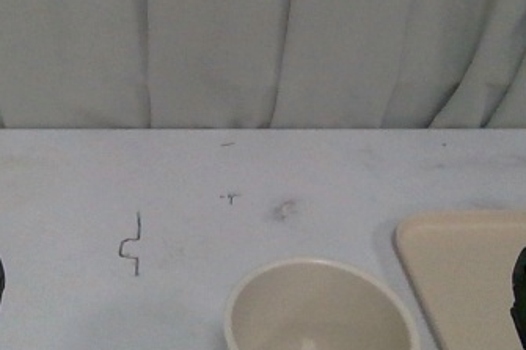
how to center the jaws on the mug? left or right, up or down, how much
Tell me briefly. Approximately 7.4 centimeters to the right and 23.9 centimeters down.
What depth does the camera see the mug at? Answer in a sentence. It's roughly 38.2 centimeters from the lens.
